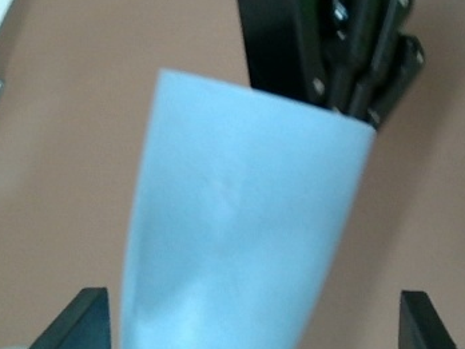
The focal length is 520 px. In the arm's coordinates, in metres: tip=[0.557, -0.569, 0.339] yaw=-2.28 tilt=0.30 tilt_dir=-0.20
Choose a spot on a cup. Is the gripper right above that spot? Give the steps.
Cup: at (235, 256)
Going straight down, the gripper lands at: (259, 317)
Error right in the picture ~ -0.006 m
Error up in the picture ~ 0.021 m
Picture right, in the arm's axes = (cos(yaw), sin(yaw)) = (cos(-2.28), sin(-2.28)) = (-0.651, -0.759)
Picture up, in the arm's axes = (-sin(yaw), cos(yaw)) = (0.759, -0.651)
Move = error right * picture right + error up * picture up = -0.006 * (-0.651, -0.759) + 0.021 * (0.759, -0.651) = (0.020, -0.009) m
Goal = tip + move = (0.557, -0.569) + (0.020, -0.009) = (0.577, -0.578) m
Length of the move = sqrt(0.020**2 + (-0.009)**2) = 0.022 m
Lined up (within 0.02 m)? 0.022 >= 0.02, so no
